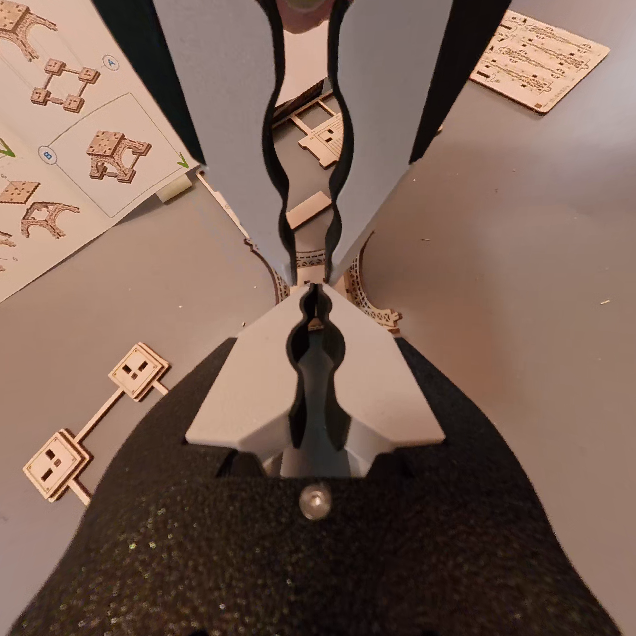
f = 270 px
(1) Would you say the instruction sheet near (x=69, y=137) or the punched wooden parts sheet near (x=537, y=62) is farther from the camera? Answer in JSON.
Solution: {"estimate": "punched wooden parts sheet"}
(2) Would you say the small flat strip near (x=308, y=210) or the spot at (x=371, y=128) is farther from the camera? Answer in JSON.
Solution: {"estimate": "small flat strip near (x=308, y=210)"}
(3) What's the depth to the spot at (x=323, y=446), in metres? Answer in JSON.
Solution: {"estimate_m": 0.136}
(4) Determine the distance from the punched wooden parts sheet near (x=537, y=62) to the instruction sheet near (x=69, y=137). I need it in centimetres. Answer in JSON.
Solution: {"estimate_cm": 34.3}
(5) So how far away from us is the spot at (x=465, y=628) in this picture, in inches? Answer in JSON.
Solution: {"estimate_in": 1.5}
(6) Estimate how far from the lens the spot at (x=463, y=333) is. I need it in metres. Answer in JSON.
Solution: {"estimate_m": 0.150}
